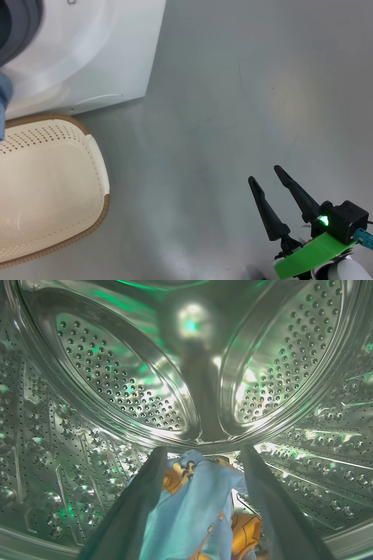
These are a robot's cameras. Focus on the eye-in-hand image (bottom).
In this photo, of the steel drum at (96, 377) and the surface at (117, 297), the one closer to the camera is the surface at (117, 297).
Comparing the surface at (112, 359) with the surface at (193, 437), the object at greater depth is the surface at (193, 437).
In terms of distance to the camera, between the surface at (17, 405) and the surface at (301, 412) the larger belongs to the surface at (301, 412).
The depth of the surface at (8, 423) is 218mm.
